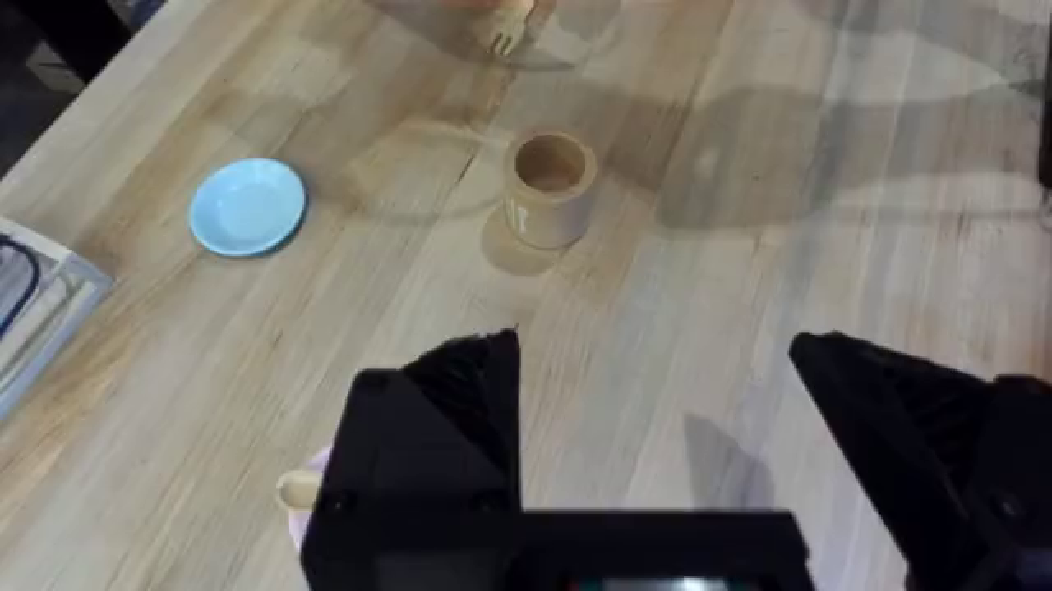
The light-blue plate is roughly eight centimetres across.
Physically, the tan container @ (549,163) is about seven centimetres in length.
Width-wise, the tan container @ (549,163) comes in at five centimetres.
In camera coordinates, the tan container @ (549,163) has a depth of thirty-nine centimetres.
